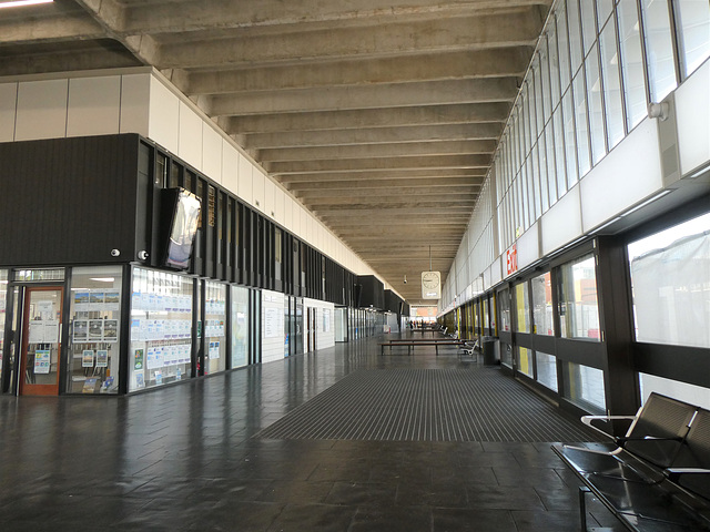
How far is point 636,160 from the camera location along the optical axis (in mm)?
4109

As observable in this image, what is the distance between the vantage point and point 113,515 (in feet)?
10.6

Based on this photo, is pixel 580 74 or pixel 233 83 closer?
pixel 580 74

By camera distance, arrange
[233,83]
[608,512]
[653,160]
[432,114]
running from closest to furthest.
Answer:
1. [608,512]
2. [653,160]
3. [233,83]
4. [432,114]

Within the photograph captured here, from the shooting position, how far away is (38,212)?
884 cm

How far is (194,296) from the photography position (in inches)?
440

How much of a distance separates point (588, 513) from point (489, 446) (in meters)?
1.85

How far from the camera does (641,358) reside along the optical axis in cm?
514

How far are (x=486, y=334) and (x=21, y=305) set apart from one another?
15.2 m

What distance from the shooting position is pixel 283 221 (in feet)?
57.4

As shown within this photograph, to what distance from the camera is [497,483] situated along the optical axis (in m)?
3.82

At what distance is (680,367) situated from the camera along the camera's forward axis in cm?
428

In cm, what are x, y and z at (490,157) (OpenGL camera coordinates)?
(438, 348, -1534)

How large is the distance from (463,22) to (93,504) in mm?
8826

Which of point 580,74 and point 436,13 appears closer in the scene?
point 580,74

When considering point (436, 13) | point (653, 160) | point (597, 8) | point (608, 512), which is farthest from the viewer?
point (436, 13)

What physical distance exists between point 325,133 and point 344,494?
11101 millimetres

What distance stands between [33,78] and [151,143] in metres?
2.77

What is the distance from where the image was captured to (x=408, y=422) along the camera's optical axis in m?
6.28

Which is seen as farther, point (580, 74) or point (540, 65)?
point (540, 65)

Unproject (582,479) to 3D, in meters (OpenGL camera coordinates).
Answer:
(1.36, -1.27, -2.84)

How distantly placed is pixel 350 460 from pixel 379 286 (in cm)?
3783

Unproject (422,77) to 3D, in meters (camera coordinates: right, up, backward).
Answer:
(1.40, 3.94, -9.92)
